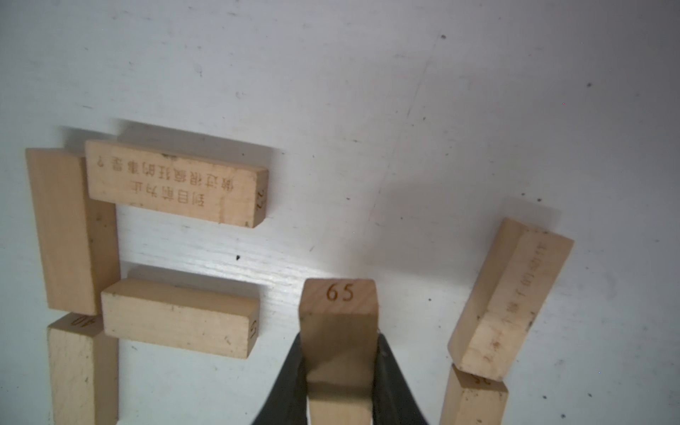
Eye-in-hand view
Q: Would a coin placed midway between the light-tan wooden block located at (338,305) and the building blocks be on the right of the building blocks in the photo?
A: yes
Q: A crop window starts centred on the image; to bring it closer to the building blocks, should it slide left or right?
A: left
